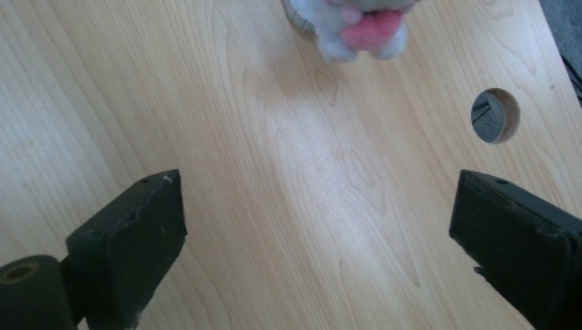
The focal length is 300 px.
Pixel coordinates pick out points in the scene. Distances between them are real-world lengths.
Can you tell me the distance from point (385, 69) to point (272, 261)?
0.18 m

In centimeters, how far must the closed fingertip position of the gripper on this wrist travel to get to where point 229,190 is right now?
13.2

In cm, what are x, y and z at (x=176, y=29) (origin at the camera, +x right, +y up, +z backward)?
(-8.6, 10.1, -22.3)

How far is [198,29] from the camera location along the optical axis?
22.5 cm

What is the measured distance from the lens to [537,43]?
0.27m

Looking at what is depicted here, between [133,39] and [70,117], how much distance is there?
7.3cm

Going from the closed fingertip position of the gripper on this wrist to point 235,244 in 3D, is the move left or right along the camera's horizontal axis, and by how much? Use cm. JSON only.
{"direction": "left", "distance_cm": 5.2}

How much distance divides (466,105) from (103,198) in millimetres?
304

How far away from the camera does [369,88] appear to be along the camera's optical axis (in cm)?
24.6

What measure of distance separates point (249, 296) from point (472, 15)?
304mm

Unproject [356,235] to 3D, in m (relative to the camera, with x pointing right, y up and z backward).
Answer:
(0.054, -0.059, -0.247)

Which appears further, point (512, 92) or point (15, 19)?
point (512, 92)

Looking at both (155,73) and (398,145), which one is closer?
(155,73)

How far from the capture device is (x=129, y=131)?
0.22m

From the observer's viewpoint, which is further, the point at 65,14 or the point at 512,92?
the point at 512,92

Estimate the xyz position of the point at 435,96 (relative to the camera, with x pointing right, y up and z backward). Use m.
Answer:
(0.125, 0.058, -0.255)

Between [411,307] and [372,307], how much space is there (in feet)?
0.12

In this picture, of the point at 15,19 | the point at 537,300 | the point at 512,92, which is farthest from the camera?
the point at 512,92

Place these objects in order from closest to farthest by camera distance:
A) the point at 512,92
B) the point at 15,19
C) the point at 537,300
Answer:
the point at 537,300, the point at 15,19, the point at 512,92

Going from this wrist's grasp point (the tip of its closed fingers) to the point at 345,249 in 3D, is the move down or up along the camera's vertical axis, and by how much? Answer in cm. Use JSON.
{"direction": "down", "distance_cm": 6.3}

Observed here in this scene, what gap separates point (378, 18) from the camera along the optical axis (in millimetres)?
148

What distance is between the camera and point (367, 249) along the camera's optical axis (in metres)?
0.25

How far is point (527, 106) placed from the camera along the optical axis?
0.883 ft

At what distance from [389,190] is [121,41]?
0.24 metres

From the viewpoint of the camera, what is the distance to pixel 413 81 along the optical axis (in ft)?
0.83

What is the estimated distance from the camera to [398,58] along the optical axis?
25.0 centimetres

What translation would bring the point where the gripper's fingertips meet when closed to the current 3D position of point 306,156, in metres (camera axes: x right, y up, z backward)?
(0.004, 0.013, -0.127)
